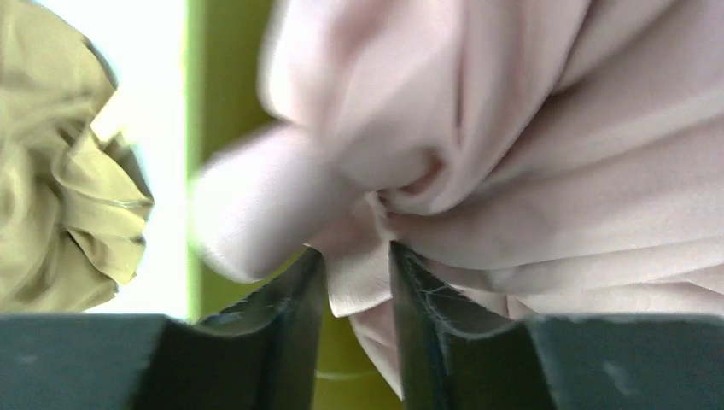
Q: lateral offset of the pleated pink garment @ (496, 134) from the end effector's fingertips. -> Looks like 3.6 cm right.
